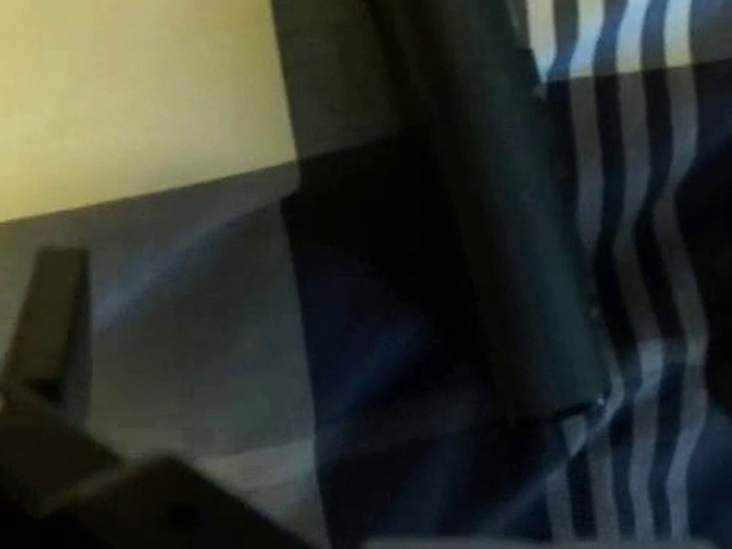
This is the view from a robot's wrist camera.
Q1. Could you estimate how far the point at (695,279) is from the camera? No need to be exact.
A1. 0.28 m.

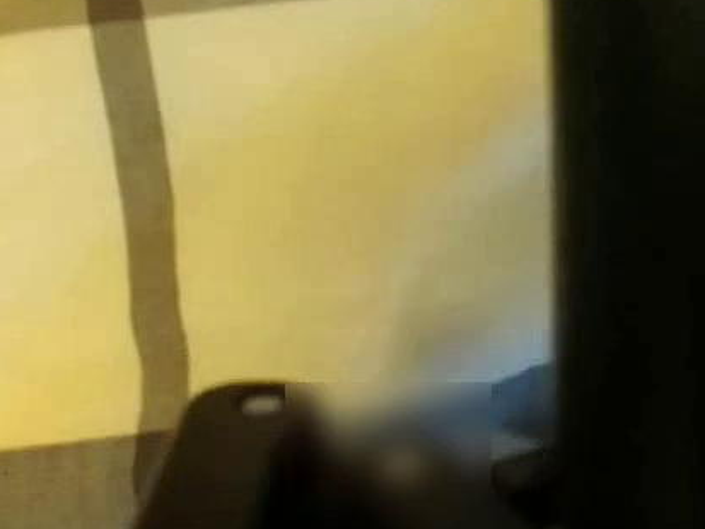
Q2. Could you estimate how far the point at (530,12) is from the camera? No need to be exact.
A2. 0.22 m.

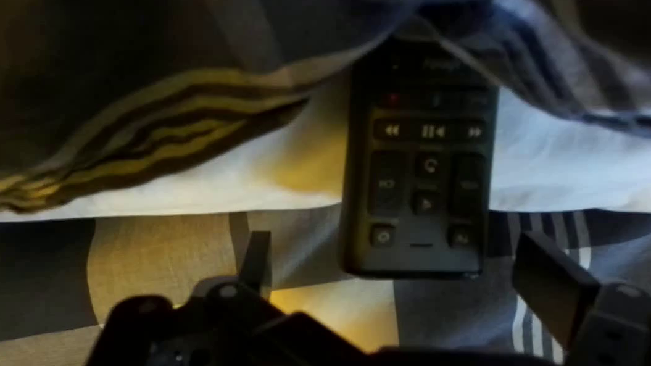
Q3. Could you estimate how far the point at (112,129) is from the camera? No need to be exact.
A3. 0.11 m.

